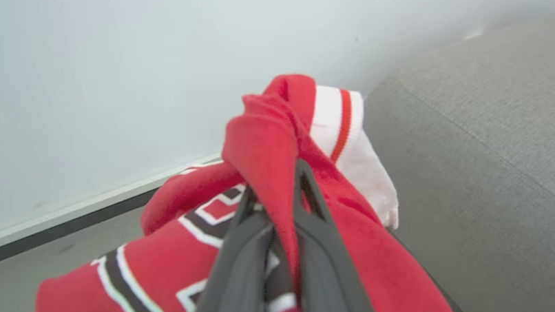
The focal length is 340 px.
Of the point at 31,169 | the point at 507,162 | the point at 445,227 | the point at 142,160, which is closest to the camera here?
the point at 507,162

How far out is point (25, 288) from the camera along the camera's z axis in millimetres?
593

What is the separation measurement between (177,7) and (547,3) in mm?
1172

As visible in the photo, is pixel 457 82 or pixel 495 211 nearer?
pixel 495 211

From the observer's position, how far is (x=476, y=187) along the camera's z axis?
0.403m

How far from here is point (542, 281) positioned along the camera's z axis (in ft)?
1.171

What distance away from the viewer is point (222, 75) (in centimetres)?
61.8

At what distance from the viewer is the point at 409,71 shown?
19.91 inches

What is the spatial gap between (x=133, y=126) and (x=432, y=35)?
74.2cm

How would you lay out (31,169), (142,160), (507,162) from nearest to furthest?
1. (507,162)
2. (31,169)
3. (142,160)

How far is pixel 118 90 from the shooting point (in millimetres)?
539

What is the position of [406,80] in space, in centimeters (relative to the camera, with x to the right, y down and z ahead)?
(19.2, -11.4, 49.7)

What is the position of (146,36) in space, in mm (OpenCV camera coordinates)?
(-202, -185, 504)

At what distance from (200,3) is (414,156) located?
395mm

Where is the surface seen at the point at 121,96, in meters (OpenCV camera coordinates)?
(-0.260, -0.100, 0.547)

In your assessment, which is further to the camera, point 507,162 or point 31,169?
point 31,169

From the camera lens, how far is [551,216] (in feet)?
1.144

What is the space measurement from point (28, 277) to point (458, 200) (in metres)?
0.734

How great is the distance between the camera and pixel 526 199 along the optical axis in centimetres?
36.5

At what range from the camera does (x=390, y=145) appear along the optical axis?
1.655 feet

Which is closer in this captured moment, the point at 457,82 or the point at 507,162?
the point at 507,162

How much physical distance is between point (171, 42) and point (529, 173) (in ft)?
1.706

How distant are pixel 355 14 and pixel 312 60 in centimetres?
12.7
